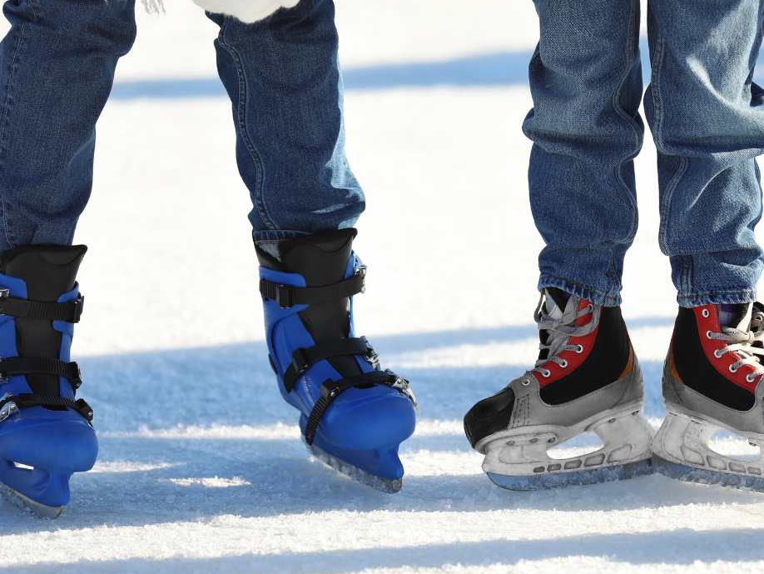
What's the depth to the blue plastic skate shell @ (351, 412)? Answer in cm. Tell me briefly.
Answer:
The blue plastic skate shell @ (351, 412) appears at a camera distance of 233 cm.
What is the depth value of the jean cuff @ (290, 233)? Answer in cm. Tell me briefly.
Answer:
The jean cuff @ (290, 233) sits 241 cm from the camera.
I need to know if the skate toe cap @ (369, 419) is closer than 150 cm to the camera. Yes or no?
Answer:
no
please estimate depth for the spot at pixel (345, 373)
Answer in cm. Tell me briefly.
Answer:
The estimated depth of the spot at pixel (345, 373) from the camera is 239 cm.
